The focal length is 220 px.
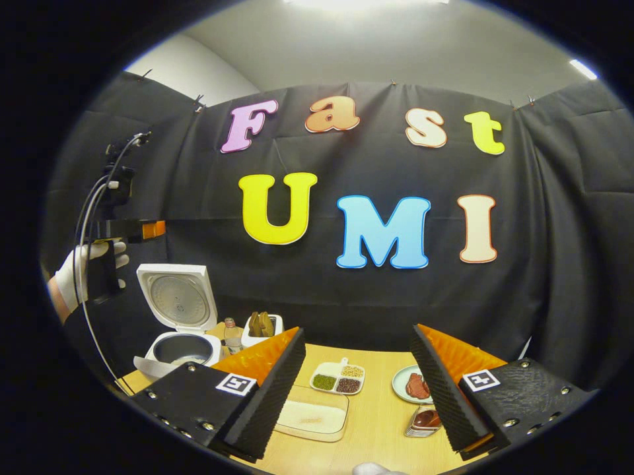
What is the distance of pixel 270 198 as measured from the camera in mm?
815

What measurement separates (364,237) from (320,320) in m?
0.41

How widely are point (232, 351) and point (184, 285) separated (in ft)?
0.85

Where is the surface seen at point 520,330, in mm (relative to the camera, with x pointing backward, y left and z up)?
(-466, -797, -439)

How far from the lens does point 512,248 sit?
0.57 meters

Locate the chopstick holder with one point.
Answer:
(422, 427)

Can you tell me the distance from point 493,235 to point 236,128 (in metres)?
1.26

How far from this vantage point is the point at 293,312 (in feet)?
2.66

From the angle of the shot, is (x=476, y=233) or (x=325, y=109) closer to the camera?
(x=476, y=233)

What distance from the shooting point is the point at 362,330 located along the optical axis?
750 millimetres

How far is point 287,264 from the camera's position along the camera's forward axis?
2.658 feet

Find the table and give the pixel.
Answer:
[380, 421]

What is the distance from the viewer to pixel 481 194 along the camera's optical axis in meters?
0.63

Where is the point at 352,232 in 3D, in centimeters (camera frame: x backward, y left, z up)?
(-76.0, -12.8, 2.1)

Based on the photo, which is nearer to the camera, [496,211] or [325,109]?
[496,211]

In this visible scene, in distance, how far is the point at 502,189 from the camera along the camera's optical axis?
0.60m

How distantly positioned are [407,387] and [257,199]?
90.5 cm

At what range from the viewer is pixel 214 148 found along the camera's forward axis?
875 mm
